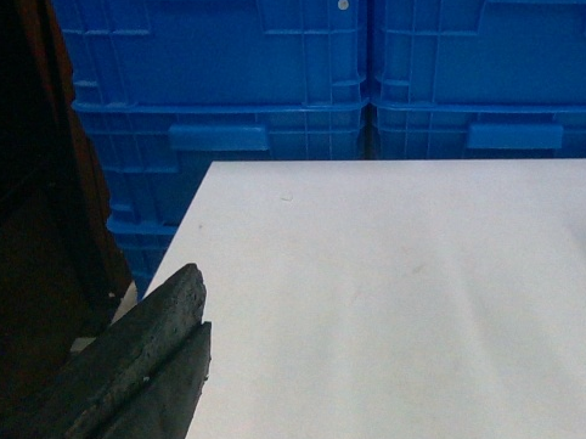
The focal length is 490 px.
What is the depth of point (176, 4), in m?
0.453
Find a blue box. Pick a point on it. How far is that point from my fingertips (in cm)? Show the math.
Where the fingertips would meet: at (409, 282), depth ≈ 10.0 cm
Blue box: at (180, 13), depth ≈ 45.8 cm
Ahead = object depth − fingertip depth = 45.8 − 10.0 = 35.8 cm
Right of the fingertips ≈ -18.3 cm
Down from the fingertips ≈ -17.0 cm
Straight-line distance = √(ahead² + right² + down²) = √(35.8² + (-18.3)² + (-17.0)²) = 43.7 cm
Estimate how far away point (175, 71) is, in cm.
48.8
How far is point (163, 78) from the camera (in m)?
0.492
